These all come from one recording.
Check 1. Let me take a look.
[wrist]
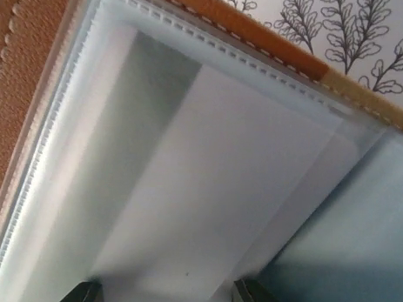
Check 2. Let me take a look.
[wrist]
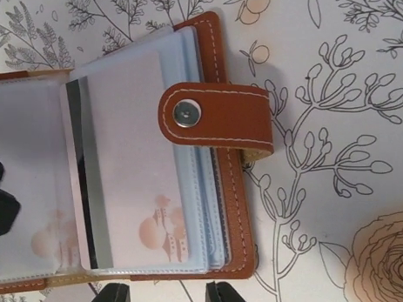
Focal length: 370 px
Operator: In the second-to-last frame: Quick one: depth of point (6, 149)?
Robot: ~7.2 cm
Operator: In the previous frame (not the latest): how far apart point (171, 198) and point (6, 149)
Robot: ~3.5 cm
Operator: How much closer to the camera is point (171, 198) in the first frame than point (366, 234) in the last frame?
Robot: 4.6 cm
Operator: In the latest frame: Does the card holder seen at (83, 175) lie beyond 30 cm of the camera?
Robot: No
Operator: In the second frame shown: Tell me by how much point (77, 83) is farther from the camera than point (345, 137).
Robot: ~4.0 cm
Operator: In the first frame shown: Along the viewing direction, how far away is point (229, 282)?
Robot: ~9.1 cm
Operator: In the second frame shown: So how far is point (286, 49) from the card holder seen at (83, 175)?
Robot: ~9.9 cm
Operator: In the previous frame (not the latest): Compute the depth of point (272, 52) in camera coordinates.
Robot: ~6.8 cm
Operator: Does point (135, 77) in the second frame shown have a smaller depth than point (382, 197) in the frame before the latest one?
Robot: No
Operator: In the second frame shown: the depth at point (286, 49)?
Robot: ~14.0 cm
